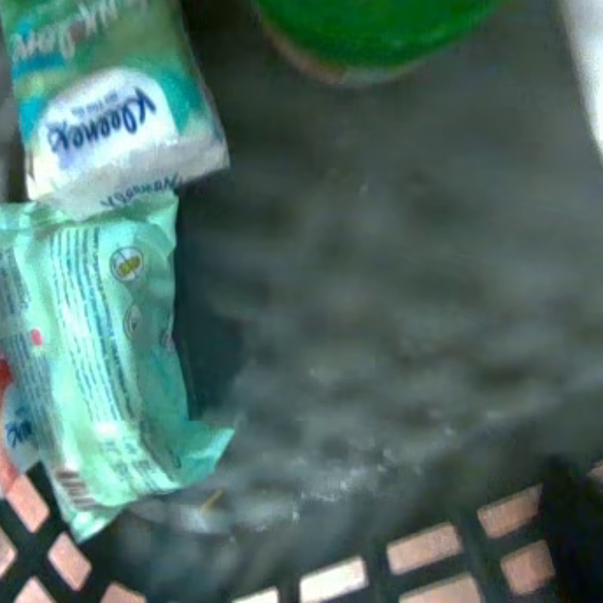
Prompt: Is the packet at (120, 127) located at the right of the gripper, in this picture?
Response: no

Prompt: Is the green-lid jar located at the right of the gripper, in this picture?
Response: yes

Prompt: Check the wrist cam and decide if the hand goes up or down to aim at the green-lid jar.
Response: up

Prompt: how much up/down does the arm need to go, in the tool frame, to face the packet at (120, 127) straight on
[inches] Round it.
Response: up 2 inches

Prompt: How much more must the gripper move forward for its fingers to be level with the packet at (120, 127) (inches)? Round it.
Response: 3 inches

